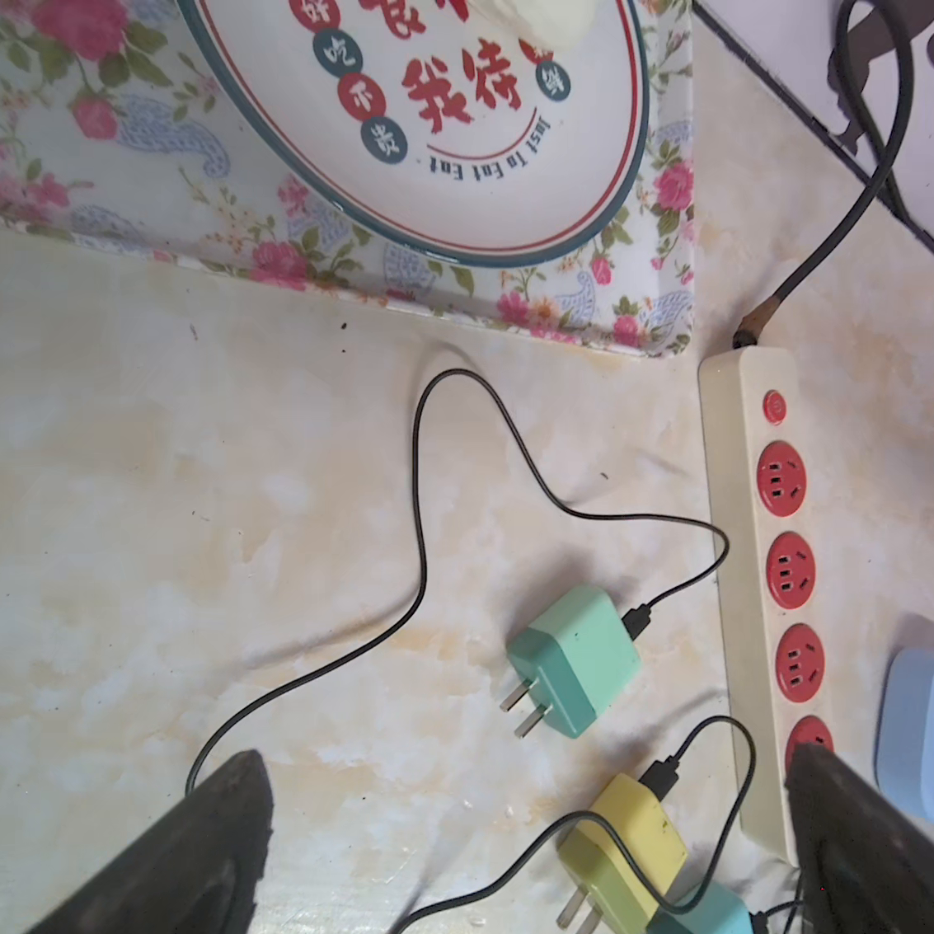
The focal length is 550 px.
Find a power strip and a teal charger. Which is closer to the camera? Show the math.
Power strip: at (755, 424), depth ≈ 28.6 cm
Teal charger: at (574, 654), depth ≈ 22.8 cm
Compare the depths: 22.8 < 28.6
Closer to the camera: teal charger
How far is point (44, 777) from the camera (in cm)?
16.7
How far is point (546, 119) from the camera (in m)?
0.259
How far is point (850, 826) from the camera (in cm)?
7.9
